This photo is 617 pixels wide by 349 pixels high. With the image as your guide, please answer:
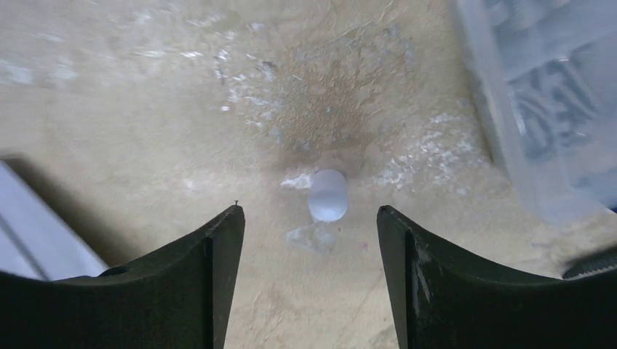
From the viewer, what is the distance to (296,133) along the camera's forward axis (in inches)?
6.30

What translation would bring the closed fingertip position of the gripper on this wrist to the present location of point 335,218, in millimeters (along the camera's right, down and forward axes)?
(12, -7, 7)

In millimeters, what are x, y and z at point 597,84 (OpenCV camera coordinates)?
(99, -33, 109)

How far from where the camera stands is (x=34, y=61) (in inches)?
5.76

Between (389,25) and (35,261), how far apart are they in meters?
0.26

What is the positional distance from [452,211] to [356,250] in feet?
0.20

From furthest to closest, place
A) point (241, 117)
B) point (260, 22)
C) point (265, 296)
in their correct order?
point (265, 296) → point (241, 117) → point (260, 22)

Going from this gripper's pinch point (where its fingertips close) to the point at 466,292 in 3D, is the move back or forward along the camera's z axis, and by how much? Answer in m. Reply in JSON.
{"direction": "back", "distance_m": 0.069}

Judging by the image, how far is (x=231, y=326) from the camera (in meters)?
0.23

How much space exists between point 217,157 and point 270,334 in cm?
14.5

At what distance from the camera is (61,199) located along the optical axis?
0.599ft

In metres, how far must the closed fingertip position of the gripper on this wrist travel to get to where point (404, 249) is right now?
0.04

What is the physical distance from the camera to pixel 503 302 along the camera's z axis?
0.06m

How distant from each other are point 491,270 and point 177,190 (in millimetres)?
157

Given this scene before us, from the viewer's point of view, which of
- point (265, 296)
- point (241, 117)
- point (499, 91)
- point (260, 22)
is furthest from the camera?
point (265, 296)

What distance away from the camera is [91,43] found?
5.59 inches

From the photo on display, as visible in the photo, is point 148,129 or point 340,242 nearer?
point 148,129

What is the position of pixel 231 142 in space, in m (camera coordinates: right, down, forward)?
(-0.043, -0.019, 0.163)

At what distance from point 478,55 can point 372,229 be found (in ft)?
0.36

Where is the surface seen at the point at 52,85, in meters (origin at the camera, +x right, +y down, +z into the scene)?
(-0.127, -0.045, 0.151)

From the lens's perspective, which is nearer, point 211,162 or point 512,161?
point 512,161

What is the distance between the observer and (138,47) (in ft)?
0.47

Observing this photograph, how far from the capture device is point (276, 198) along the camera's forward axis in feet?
0.59

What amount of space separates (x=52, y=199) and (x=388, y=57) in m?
0.20

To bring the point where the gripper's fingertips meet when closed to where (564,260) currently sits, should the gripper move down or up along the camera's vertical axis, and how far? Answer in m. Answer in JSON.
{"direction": "down", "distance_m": 0.025}

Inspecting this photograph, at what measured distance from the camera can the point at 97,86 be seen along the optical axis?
0.496 ft
